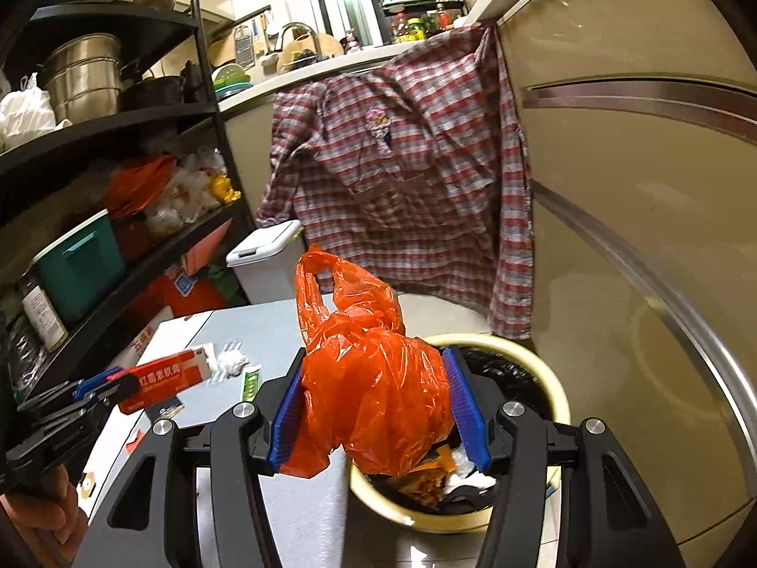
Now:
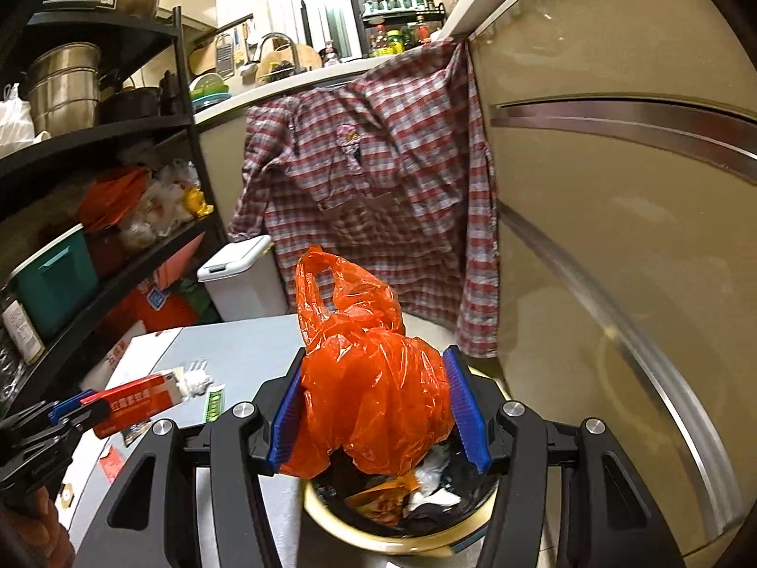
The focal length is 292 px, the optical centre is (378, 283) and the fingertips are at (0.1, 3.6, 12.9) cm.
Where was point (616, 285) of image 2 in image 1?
[656, 257]
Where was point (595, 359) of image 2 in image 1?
[631, 339]
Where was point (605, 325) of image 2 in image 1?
[648, 297]
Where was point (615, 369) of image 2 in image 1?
[654, 345]
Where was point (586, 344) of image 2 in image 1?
[623, 323]
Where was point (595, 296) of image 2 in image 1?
[636, 270]
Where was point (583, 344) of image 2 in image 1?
[620, 322]
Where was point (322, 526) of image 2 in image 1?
[368, 505]
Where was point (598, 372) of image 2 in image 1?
[634, 351]
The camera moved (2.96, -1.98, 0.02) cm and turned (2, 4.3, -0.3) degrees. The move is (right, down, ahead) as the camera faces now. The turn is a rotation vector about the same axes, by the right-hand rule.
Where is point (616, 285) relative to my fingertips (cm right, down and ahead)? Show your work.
In image 1: (656, 257)
Lens distortion: too large to triangulate
Estimated depth ~ 19.2 cm
Right of the camera ~ 20.9 cm
Down from the camera ~ 0.2 cm
Offset = (right, down, depth) - fingertips = (20.9, 0.2, 19.2) - (0.1, 3.6, 12.9) = (20.8, -3.4, 6.3) cm
If I closed now, would that point be between the fingertips? no
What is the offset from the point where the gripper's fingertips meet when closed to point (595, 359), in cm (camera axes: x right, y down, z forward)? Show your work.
In image 1: (631, 339)
Lens distortion: too large to triangulate
Estimated depth ~ 23.0 cm
Right of the camera ~ 22.2 cm
Down from the camera ~ 7.9 cm
Offset = (right, down, depth) - fingertips = (22.2, 7.9, 23.0) - (0.1, 3.6, 12.9) = (22.1, 4.3, 10.1) cm
If I closed now, would that point be between the fingertips? no
